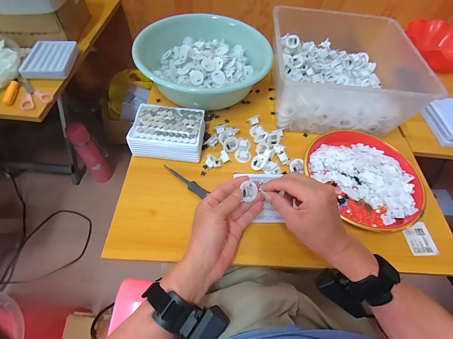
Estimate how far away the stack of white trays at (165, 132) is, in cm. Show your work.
Edge pixels: (128, 131), (203, 139)
Physical span ≈ 15.0 cm
Span in pixels = √((203 - 128)² + (139 - 131)²) = 75 px
Focal length ≈ 240 px
Distance from the camera = focal length · physical span / span in pixels = 240 · 15.0 / 75 = 48.0 cm
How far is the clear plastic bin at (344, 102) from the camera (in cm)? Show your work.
Edge pixels: (275, 92), (447, 92)
Physical span ≈ 39.8 cm
Span in pixels = 447 - 275 = 172 px
Distance from the camera = focal length · physical span / span in pixels = 240 · 39.8 / 172 = 55.5 cm
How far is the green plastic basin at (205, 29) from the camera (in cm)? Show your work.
Edge pixels: (132, 57), (272, 57)
Physical span ≈ 34.5 cm
Span in pixels = 272 - 132 = 140 px
Distance from the camera = focal length · physical span / span in pixels = 240 · 34.5 / 140 = 59.1 cm
